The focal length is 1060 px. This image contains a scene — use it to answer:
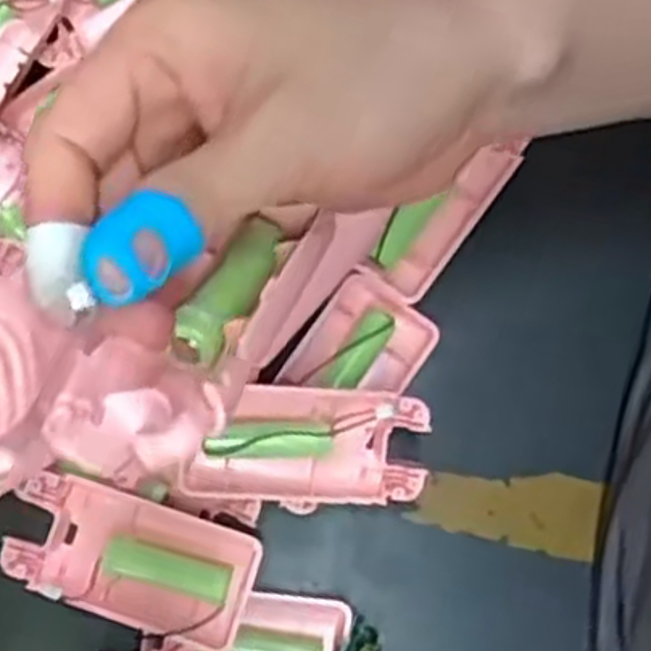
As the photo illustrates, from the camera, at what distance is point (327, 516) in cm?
43.3

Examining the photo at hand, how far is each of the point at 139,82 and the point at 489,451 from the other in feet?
0.820

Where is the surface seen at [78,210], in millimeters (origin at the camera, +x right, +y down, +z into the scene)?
(-57, -27, 241)

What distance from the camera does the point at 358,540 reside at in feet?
1.424

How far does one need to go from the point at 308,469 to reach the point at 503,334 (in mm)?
97

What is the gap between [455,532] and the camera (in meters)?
0.434

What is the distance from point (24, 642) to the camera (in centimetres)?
43.2

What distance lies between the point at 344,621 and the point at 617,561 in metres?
0.108

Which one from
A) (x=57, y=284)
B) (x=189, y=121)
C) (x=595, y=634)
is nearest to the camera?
(x=57, y=284)

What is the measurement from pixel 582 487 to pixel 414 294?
0.103 metres

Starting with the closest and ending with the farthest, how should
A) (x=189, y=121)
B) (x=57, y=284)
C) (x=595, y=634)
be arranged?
(x=57, y=284), (x=189, y=121), (x=595, y=634)

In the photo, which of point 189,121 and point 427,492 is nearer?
point 189,121

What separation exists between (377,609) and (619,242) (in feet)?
0.583

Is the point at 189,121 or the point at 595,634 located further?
the point at 595,634

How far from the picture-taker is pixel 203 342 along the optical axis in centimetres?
25.4

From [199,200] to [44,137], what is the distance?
3.8cm

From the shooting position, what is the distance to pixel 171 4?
0.793ft

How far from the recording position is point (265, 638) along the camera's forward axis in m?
0.417

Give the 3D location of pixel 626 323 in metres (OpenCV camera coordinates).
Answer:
(0.120, -0.001, 0.433)

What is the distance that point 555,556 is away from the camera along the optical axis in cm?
43.3

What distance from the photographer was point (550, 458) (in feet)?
1.439

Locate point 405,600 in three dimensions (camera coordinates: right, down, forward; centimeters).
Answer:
(3.2, 11.1, 43.4)
